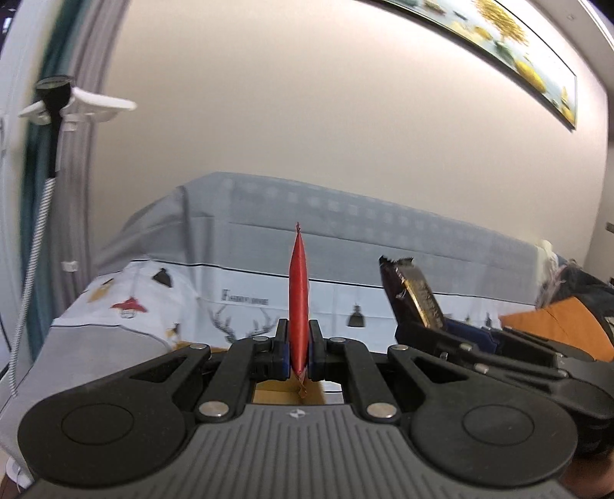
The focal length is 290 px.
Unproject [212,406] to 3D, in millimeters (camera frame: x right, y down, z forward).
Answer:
(-21, 36, 60)

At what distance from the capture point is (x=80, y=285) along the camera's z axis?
69.4 centimetres

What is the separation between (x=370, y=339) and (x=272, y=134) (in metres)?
0.692

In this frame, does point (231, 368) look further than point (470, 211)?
No

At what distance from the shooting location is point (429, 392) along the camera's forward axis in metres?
0.064

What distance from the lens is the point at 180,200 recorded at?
723 mm

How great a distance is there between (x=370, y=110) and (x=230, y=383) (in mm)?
978

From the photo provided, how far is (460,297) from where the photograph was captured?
874 mm

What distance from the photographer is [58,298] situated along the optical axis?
2.152ft

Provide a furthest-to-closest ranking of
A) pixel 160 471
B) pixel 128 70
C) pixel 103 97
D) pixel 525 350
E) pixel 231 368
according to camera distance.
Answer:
1. pixel 128 70
2. pixel 103 97
3. pixel 525 350
4. pixel 231 368
5. pixel 160 471

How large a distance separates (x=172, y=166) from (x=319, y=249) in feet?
1.799

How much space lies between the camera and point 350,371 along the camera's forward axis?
0.080 meters

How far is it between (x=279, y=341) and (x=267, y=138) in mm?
843

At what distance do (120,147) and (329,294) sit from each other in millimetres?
860

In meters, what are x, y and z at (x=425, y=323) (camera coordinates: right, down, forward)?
(0.084, 0.044, 0.175)

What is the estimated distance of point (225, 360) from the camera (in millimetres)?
85

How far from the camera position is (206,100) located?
0.788m

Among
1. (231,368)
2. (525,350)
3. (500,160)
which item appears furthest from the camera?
(500,160)

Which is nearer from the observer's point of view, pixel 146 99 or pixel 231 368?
pixel 231 368

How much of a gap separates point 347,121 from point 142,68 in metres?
0.743

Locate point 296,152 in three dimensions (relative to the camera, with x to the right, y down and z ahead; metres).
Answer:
(-0.013, -0.333, 0.860)

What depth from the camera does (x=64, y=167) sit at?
534 mm
